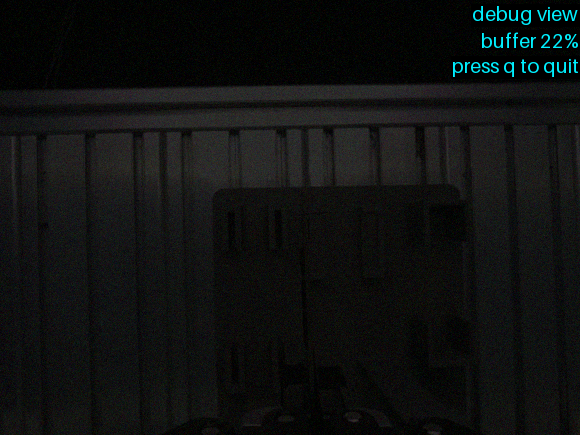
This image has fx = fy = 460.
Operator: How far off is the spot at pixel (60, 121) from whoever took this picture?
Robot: Estimated at 370 millimetres.
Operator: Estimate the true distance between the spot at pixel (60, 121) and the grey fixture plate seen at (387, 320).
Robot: Roughly 317 millimetres in a straight line.
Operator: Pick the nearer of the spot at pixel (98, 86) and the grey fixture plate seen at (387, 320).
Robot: Looks like the grey fixture plate seen at (387, 320).
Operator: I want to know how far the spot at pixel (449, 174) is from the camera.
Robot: Roughly 393 millimetres from the viewpoint.
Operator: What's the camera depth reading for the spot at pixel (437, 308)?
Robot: I'd say 383 millimetres.
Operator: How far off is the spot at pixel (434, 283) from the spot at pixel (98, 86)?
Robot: Looks like 1094 millimetres.
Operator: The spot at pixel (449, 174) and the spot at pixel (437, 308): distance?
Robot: approx 115 millimetres
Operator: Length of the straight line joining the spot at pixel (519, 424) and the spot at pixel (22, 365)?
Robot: Roughly 423 millimetres.
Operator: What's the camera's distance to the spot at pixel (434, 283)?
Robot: That's 383 millimetres.
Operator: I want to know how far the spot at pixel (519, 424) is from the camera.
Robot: The depth is 396 millimetres.
